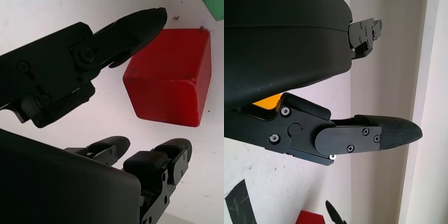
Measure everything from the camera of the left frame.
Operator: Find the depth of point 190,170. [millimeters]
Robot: Approximately 340 mm.
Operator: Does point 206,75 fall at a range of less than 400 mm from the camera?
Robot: yes
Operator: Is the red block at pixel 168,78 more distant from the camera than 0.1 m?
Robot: yes
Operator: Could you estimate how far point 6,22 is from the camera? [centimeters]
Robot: Somewhere near 24.5 cm.
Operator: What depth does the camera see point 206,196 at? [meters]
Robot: Maybe 0.390 m.
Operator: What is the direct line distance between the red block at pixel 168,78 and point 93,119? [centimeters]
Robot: Somewhere around 19.3 cm.
